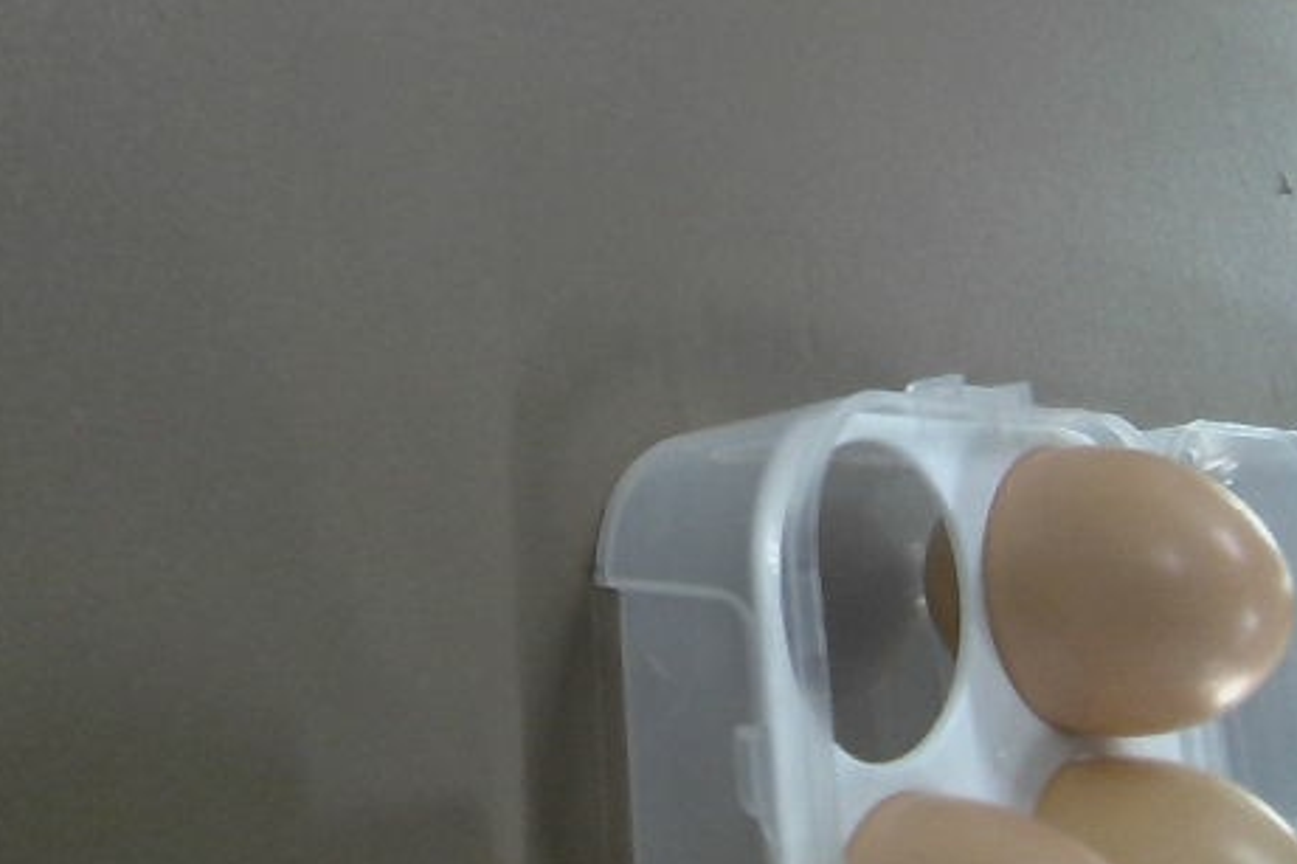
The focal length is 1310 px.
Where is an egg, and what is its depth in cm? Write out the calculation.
Location: (1135, 586)
Endpoints: (1138, 451), (1138, 733)
Apparent span = 733 - 451 = 282 px
Real span ≈ 3.9 cm
Distance from the camera = focal length * real span / apparent span = 1310 * 3.9 / 282 = 18.1 cm
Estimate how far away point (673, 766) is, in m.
0.168
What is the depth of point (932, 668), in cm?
22.7
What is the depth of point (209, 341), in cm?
15.3
